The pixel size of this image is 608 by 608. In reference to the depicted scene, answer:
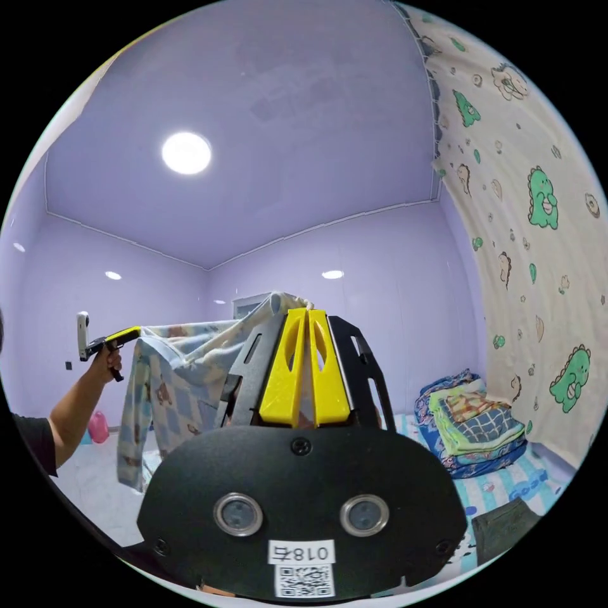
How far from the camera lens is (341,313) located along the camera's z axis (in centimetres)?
192.3

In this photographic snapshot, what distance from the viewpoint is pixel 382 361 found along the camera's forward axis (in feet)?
5.391
